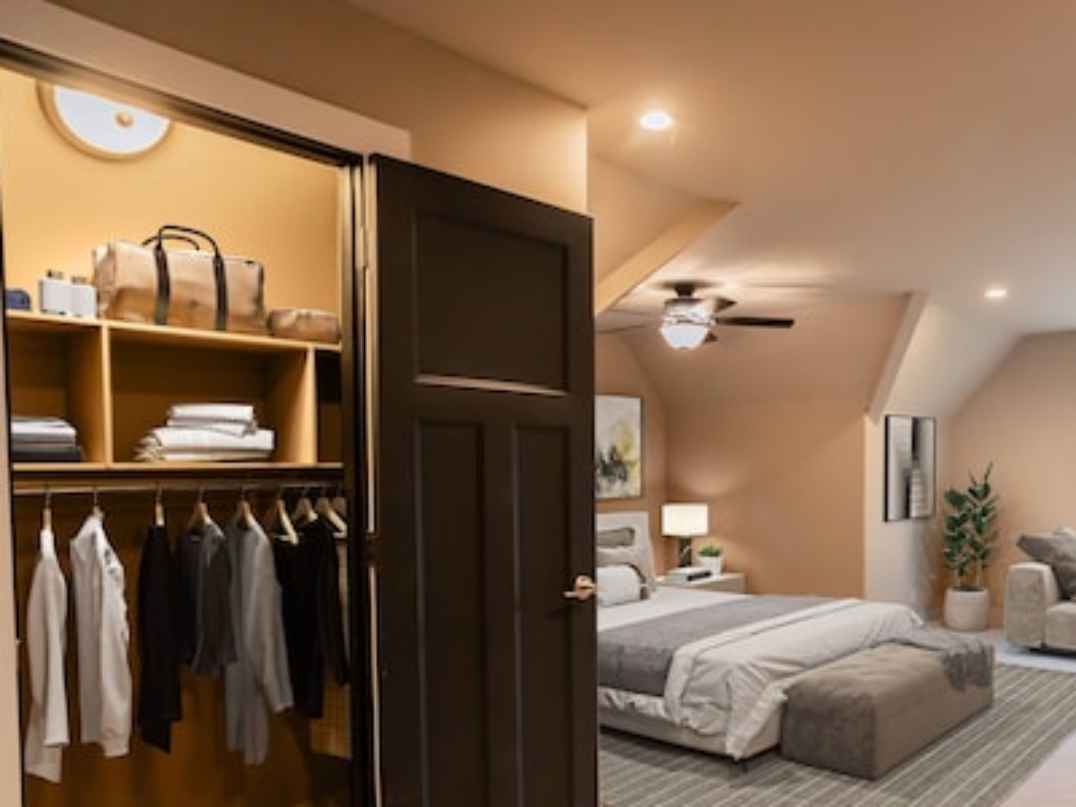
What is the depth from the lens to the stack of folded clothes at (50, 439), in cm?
225.4
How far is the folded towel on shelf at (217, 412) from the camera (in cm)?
259.8
